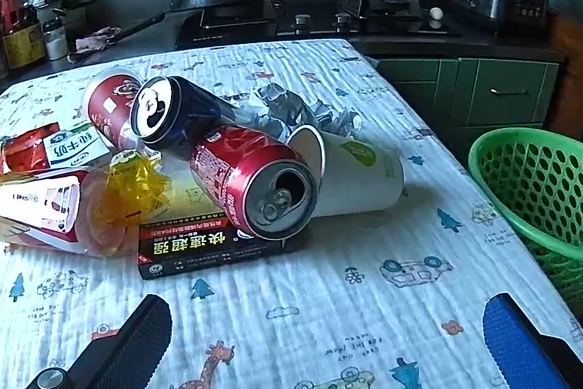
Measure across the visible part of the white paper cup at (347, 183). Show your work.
Real size ~ 5.9 cm
Endpoints: (342, 137), (351, 213)
Size in pixels = sqrt((351 - 342)**2 + (213 - 137)**2) = 77 px
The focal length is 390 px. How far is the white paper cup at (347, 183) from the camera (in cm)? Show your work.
Depth = focal length * real size / size in pixels = 390 * 5.9 / 77 = 29.9 cm
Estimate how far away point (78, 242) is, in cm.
23.4
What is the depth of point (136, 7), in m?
1.097
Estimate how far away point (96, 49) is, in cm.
84.5
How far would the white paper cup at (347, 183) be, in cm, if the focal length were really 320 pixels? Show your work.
Depth = focal length * real size / size in pixels = 320 * 5.9 / 77 = 24.5 cm
